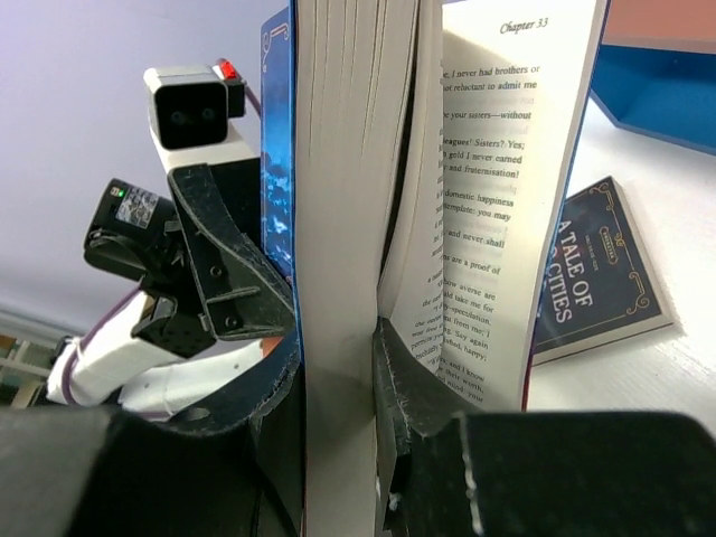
- Tell me which of pixel column 511, row 226 and pixel column 101, row 323 sits nearer to the lens.
- pixel column 511, row 226
- Camera-wise, pixel column 355, row 159 or pixel column 552, row 397, which is closer?
- pixel column 355, row 159
- Find the pages. Give the pixel, then the depth in centimetres.
- column 342, row 168, 10 centimetres
